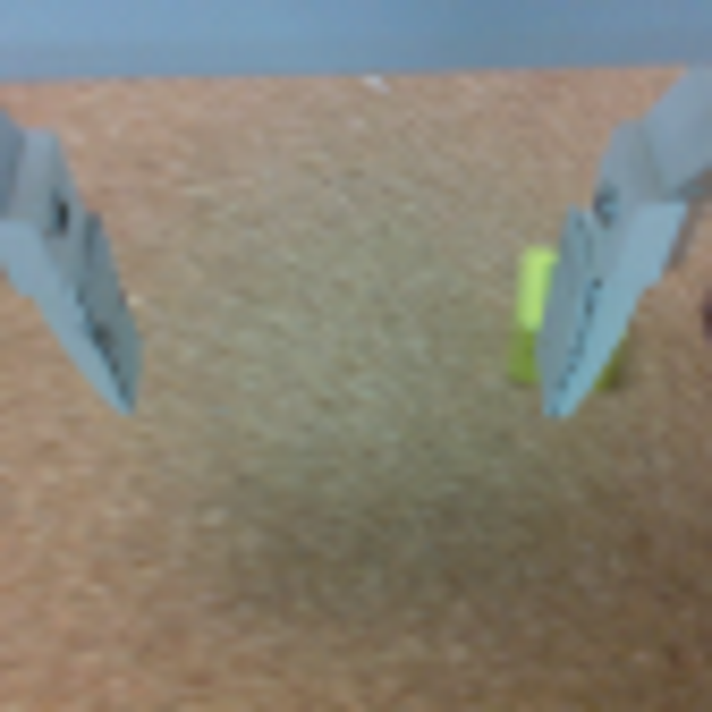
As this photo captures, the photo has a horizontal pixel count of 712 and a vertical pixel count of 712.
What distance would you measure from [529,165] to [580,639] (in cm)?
20.1

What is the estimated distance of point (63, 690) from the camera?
276 mm

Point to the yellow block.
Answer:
[538, 317]

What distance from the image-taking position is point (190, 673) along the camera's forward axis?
0.277 meters

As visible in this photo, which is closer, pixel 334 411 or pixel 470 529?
pixel 470 529

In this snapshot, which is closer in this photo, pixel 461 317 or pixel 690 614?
pixel 690 614

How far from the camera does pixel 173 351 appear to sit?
334mm

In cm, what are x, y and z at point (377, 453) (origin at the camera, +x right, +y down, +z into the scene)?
(0.4, 3.4, 31.4)

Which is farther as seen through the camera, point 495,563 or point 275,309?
point 275,309

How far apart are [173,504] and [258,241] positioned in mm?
116

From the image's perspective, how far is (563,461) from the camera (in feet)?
1.030

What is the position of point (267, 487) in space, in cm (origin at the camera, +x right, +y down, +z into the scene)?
(-3.4, 4.5, 30.7)

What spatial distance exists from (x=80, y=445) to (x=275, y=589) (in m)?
0.088

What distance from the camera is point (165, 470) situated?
1.017 ft

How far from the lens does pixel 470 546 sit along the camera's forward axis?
0.976 ft

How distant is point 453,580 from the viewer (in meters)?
0.292

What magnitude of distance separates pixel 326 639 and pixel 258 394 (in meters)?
0.091

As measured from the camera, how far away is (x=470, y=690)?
0.904 ft
